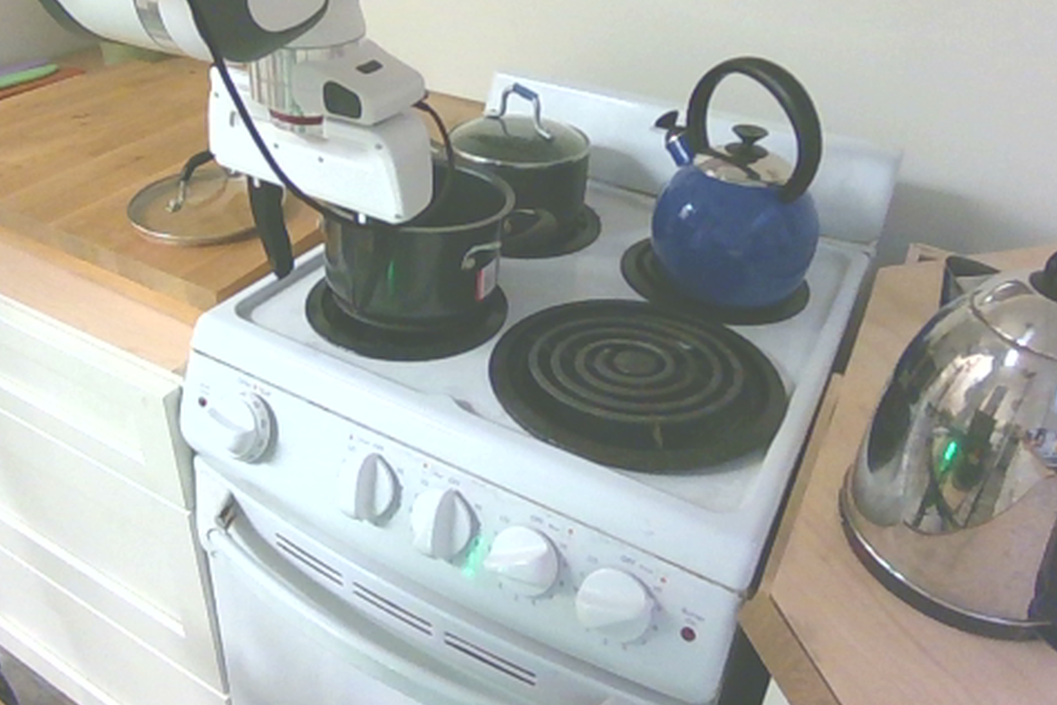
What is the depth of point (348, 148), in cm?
63.5
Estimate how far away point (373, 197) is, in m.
0.64
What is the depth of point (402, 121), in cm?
62.3
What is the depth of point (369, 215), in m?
0.66
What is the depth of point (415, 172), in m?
0.63
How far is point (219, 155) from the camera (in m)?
0.72
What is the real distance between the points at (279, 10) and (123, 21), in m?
0.10
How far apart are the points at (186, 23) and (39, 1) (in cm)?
12.3
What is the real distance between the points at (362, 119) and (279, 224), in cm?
17.7
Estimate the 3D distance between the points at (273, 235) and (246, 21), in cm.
25.7
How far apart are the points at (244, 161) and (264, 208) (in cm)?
4.4
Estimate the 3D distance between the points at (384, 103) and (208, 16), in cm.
13.9
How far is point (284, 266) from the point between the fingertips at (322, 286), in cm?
4.1
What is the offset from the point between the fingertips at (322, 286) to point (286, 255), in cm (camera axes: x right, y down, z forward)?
-3.2, -2.6, 1.3
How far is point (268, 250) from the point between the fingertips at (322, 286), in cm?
5.5
